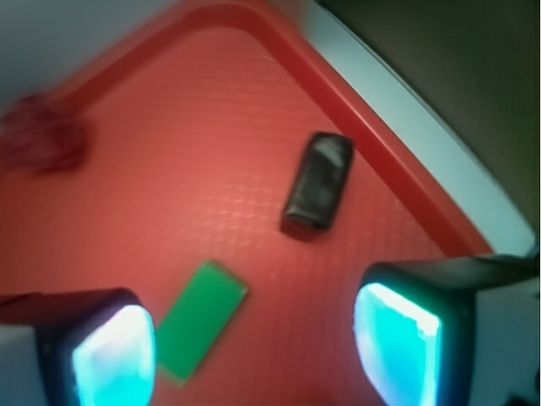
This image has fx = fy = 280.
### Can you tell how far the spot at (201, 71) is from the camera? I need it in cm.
18.6 centimeters.

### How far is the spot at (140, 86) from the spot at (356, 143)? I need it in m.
0.148 meters.

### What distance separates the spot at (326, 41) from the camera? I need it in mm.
185 millimeters.

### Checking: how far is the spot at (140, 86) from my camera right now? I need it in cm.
18.6 centimeters.

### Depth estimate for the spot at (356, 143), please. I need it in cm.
16.9 centimeters.

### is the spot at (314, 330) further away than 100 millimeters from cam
Yes.

